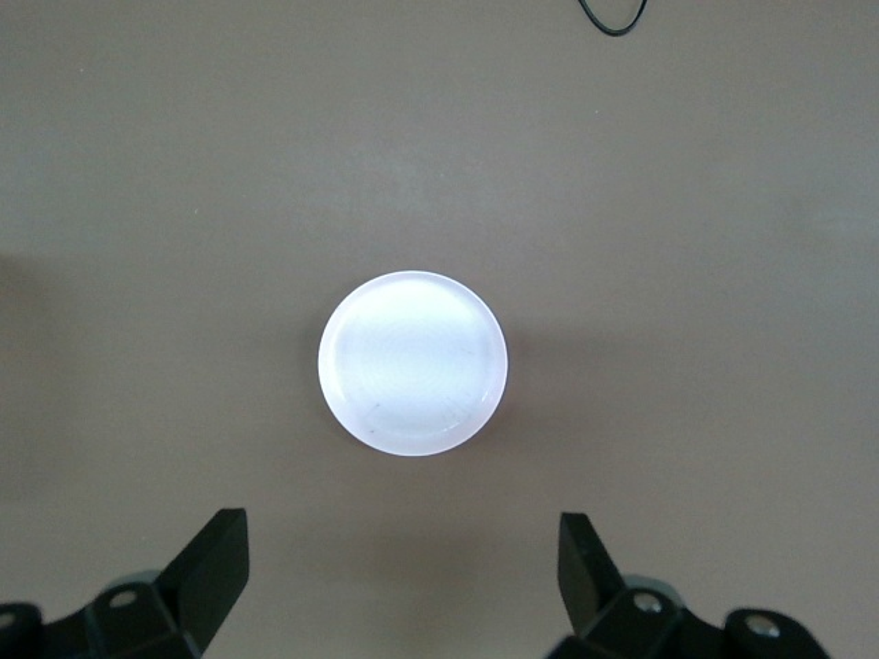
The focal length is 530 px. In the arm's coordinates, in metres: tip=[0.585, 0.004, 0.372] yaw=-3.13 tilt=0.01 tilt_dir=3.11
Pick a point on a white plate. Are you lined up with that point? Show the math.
White plate: at (414, 349)
Spot straight below the gripper: (425, 348)
Offset right in the picture ≈ -0.012 m
Offset up in the picture ≈ -0.001 m
Picture right, in the arm's axes = (cos(yaw), sin(yaw)) = (cos(-3.13), sin(-3.13)) = (-1.000, -0.012)
Picture up, in the arm's axes = (-sin(yaw), cos(yaw)) = (0.012, -1.000)
Move = offset right · picture right + offset up · picture up = -0.012 · (-1.000, -0.012) + (-0.001) · (0.012, -1.000) = (0.012, 0.001) m
New position = tip + move = (0.585, 0.004) + (0.012, 0.001) = (0.597, 0.005) m
Length of the move = √(0.012² + 0.001²) = 0.012 m
Lined up (within 0.02 m)? 0.012 < 0.02, so yes
